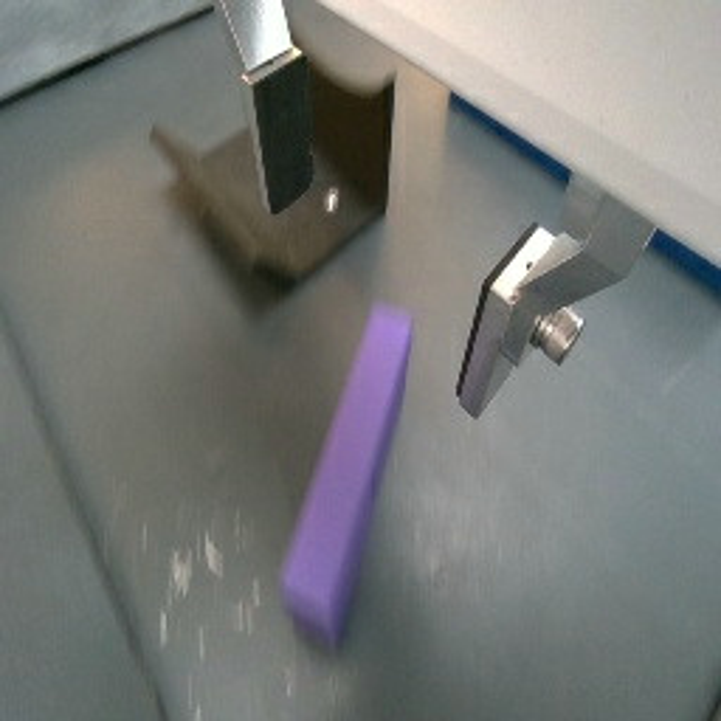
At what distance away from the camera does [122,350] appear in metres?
0.254

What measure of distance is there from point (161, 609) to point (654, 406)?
26.2cm

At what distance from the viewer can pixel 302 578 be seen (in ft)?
0.489

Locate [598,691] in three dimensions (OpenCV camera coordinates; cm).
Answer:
(10.2, 10.3, 18.1)

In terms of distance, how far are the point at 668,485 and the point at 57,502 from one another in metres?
0.296

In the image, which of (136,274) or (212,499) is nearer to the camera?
(212,499)

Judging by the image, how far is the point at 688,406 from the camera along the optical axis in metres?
0.239

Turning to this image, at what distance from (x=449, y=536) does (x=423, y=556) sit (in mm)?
15

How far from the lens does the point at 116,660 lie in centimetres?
17.3

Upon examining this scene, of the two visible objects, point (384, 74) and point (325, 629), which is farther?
point (384, 74)

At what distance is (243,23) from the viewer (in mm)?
148

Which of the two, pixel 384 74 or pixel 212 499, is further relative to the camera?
pixel 384 74

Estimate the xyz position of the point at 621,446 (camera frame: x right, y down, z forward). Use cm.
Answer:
(14.1, 3.4, 22.8)

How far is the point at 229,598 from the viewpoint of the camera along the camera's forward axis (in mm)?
196

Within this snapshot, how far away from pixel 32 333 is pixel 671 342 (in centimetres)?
38.0

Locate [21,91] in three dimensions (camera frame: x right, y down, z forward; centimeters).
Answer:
(-27.4, -16.7, 36.0)

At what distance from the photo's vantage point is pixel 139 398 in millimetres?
240

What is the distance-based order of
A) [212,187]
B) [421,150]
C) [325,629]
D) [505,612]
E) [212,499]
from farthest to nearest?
[421,150]
[212,187]
[212,499]
[505,612]
[325,629]

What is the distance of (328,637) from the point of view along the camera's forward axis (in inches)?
7.07

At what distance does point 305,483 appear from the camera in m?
0.220

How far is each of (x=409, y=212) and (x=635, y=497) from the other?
18.5 centimetres

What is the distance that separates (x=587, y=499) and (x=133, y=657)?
0.698ft

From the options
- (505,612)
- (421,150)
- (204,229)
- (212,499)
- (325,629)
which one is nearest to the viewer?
(325,629)
